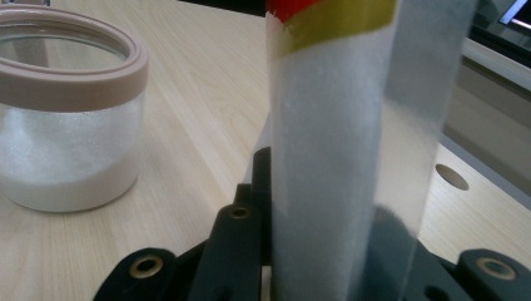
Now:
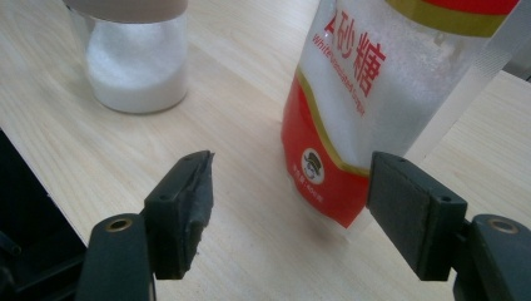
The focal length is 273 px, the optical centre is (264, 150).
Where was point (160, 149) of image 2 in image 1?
[36, 279]
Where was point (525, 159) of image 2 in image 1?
out of view
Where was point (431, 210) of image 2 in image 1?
on the gripper
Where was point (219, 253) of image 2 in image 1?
out of view
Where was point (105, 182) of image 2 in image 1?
out of view
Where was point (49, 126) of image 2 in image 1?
out of view
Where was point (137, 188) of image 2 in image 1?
out of view
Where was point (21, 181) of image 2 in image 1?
out of view
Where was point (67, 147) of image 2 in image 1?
out of view
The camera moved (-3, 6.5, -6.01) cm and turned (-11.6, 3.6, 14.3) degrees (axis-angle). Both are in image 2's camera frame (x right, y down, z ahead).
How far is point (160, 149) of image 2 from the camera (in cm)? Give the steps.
Same point in image 1: (36, 279)
Lens distortion: small
With the camera's turn undone = (36, 279) rotated by (11.6, -3.6, -14.3) degrees = (60, 272)
Shift in y = 272 - 149 = 123 px
Pixels from centre = 272 - 150 = 122 px
Depth = (focal length × move down - pixels from centre × move ahead) / shift = (273 × 6.5 - 122 × (-6.01)) / 123 = (1774.5 - (-733.22)) / 123 = 2507.72 / 123 = 20.4 cm
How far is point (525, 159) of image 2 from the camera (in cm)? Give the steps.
Same point in image 1: out of view, so can't triangulate
Depth by eye ≈ 28.2 cm
